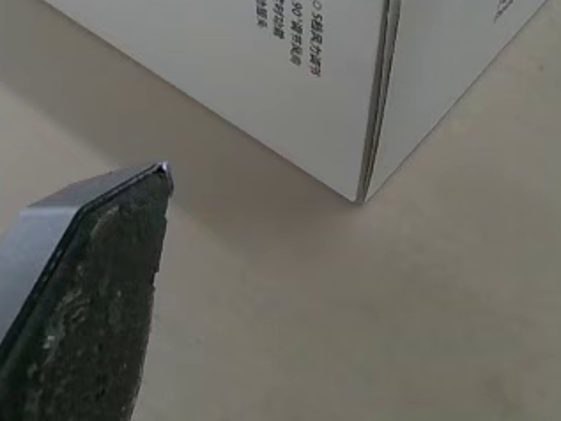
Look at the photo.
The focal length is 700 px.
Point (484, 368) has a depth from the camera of 17.6 centimetres.
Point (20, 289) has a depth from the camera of 6.8 centimetres.
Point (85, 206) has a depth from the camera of 7.8 centimetres.
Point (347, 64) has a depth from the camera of 16.8 centimetres.
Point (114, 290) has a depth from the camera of 8.0 centimetres.
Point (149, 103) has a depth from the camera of 23.0 centimetres.
